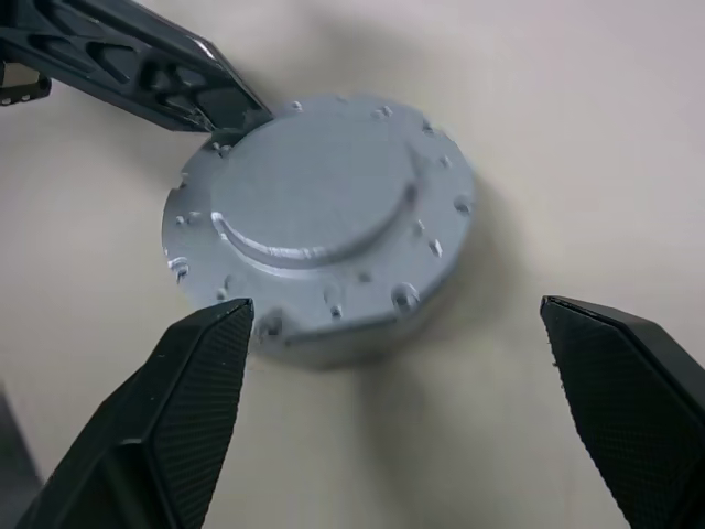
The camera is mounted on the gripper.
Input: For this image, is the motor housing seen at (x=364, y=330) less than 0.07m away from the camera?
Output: no
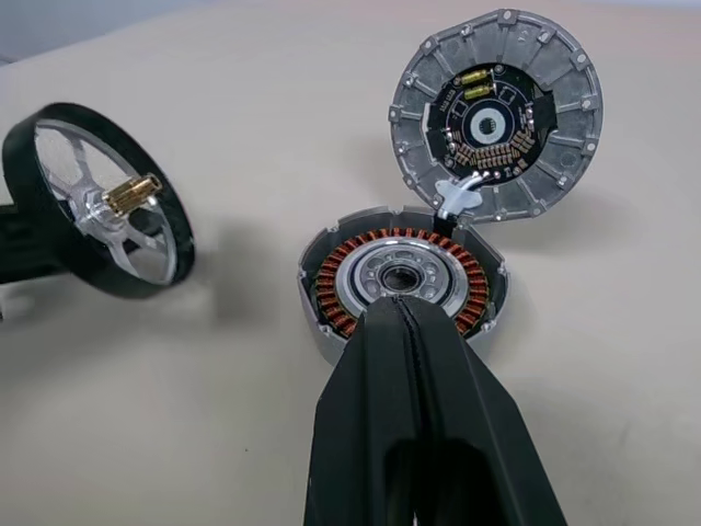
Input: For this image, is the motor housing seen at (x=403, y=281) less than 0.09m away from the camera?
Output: no
